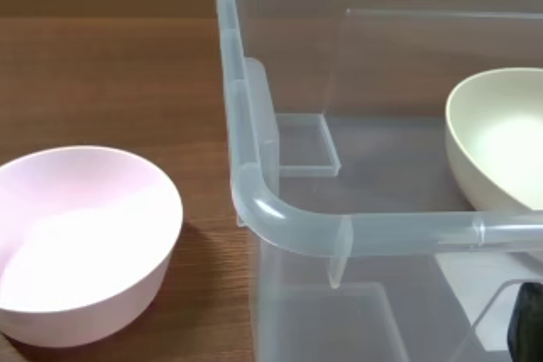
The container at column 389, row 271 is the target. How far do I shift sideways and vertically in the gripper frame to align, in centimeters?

To center the container at column 389, row 271 on the tool axis, the gripper moves 4.8 cm to the right and 5.6 cm down.

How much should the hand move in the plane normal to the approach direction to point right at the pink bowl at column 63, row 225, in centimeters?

Shift 11.2 cm to the left and 13.3 cm down.

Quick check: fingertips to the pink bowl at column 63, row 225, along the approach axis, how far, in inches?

Approximately 7.7 in.

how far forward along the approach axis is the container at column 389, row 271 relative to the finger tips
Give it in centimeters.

About 7.2 cm, forward only.

